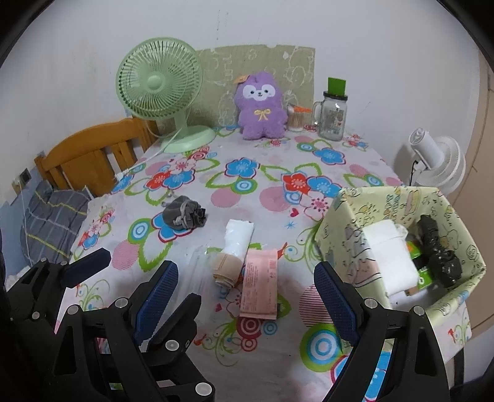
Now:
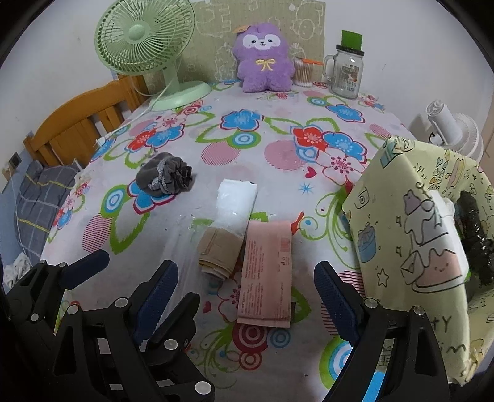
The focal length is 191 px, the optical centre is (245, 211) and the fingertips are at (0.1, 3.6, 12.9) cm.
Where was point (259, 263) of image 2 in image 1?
[255, 277]
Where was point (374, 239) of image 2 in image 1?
[333, 258]
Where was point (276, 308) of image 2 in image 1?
[266, 306]
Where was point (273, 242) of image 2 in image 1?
[264, 263]
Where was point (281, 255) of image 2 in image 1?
[269, 271]
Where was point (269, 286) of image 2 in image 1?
[261, 292]
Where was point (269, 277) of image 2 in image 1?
[261, 286]
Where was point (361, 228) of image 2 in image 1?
[326, 251]
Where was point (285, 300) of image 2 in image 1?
[273, 301]
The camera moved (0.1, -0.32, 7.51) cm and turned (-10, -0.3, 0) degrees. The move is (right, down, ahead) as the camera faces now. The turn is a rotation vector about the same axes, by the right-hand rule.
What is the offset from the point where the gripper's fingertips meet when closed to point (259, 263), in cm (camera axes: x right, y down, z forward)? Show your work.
Same point in image 1: (255, 277)
Lens distortion: too large to triangulate
Estimated depth ≈ 14.6 cm
Right of the camera = (x − centre x) × depth / focal length = (259 − 245) × 14.6 / 191 = 1.1 cm
Down from the camera = (y − centre y) × depth / focal length = (263 − 211) × 14.6 / 191 = 4.0 cm
Offset = (right, down, depth) − fingertips = (1.1, 4.0, 14.6) − (0.1, 3.6, 12.9) = (1.0, 0.4, 1.7) cm
Between the fingers? no
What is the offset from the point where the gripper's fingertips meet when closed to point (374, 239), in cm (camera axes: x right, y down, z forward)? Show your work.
Same point in image 1: (333, 258)
Lens distortion: too large to triangulate
Estimated depth ≈ 11.4 cm
Right of the camera ≈ 9.3 cm
Down from the camera ≈ 2.0 cm
Offset = (right, down, depth) − fingertips = (9.3, 2.0, 11.4) − (0.1, 3.6, 12.9) = (9.2, -1.6, -1.5) cm
Between the fingers? no
